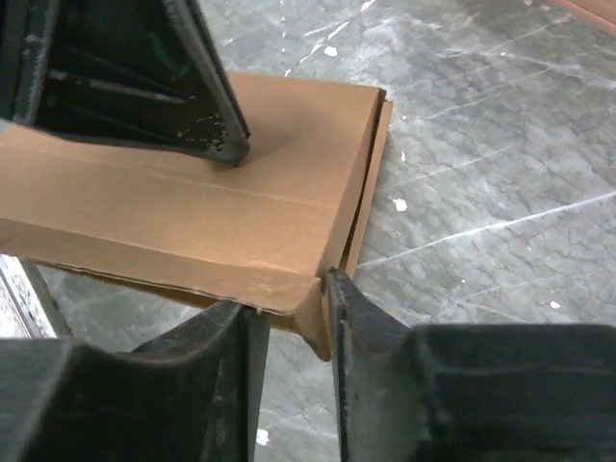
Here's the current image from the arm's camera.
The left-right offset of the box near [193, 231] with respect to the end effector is 4.4 centimetres to the left.
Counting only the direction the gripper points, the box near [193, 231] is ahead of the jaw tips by 1.1 centimetres.
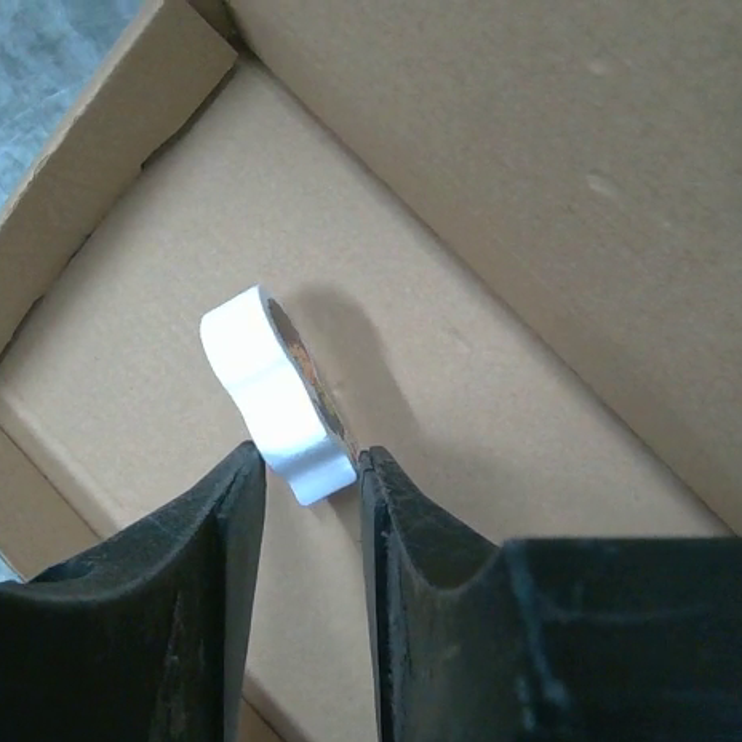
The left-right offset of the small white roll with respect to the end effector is 1.3 centimetres to the left.
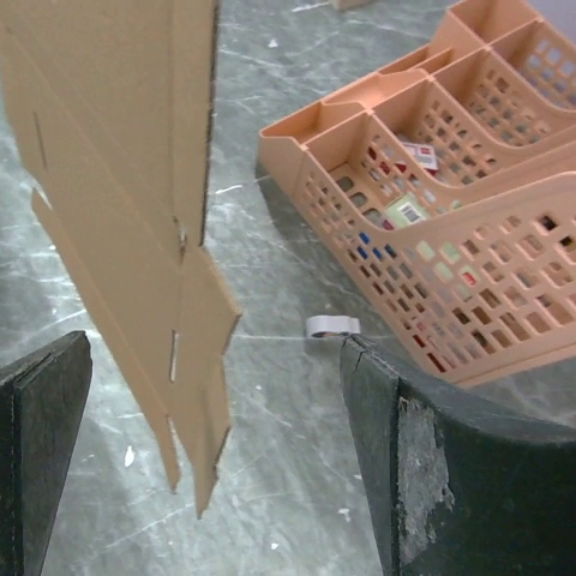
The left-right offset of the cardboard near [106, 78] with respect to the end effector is 4.4 centimetres to the left.
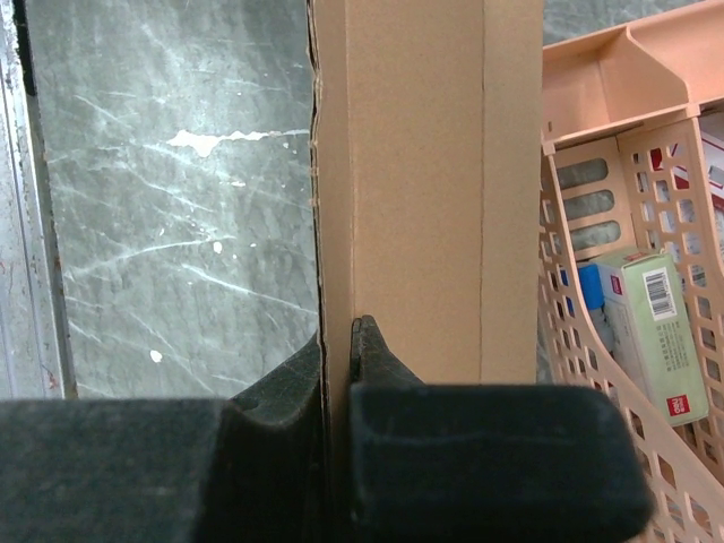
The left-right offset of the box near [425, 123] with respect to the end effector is 2.7 centimetres to the right.
